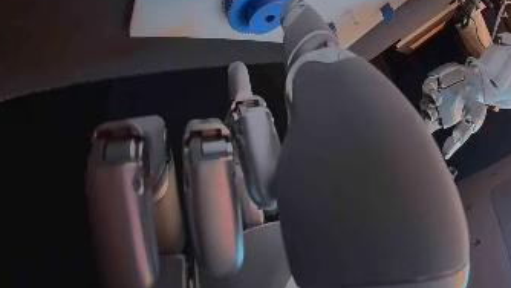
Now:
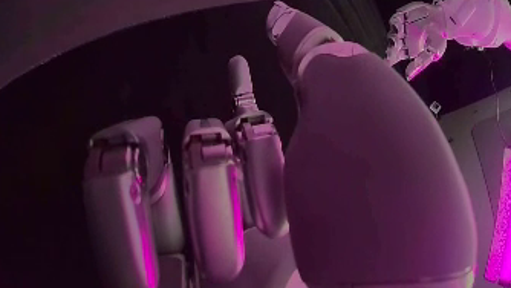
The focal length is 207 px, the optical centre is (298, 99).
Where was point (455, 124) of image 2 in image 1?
[472, 190]
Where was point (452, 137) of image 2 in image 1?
[469, 203]
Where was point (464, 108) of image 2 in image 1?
[481, 171]
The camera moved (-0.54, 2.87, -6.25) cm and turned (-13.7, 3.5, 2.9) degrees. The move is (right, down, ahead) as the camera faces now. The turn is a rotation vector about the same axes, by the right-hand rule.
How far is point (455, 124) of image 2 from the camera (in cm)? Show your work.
Same point in image 1: (472, 190)
Lens distortion: too large to triangulate
Depth ≈ 256.2 cm
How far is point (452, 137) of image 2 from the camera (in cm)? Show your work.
Same point in image 1: (469, 203)
Lens distortion: too large to triangulate
Depth ≈ 240.2 cm
